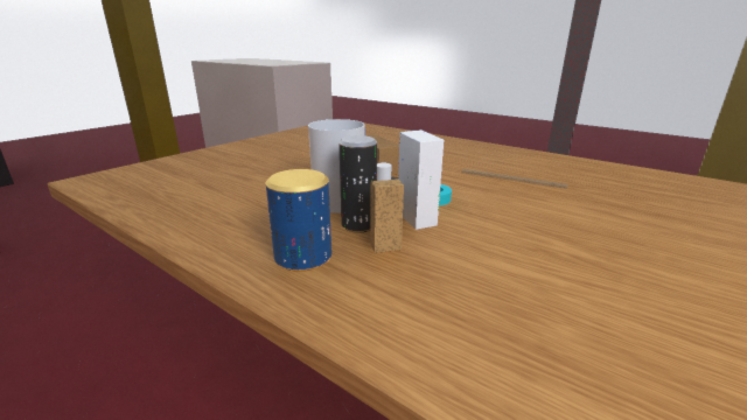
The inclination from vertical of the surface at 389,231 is 0°.
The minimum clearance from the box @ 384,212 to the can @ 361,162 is 4 cm.
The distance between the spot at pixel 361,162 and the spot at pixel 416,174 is 8 cm.
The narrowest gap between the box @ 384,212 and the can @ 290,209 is 6 cm.
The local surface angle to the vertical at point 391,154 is 0°.
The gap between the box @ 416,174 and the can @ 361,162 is 5 cm.
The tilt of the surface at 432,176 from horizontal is 90°.
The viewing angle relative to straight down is 66°.
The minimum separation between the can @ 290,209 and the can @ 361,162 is 5 cm.
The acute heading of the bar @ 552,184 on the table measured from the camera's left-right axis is 28°.
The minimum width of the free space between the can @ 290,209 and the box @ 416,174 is 14 cm.
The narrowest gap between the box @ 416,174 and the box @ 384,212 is 5 cm.
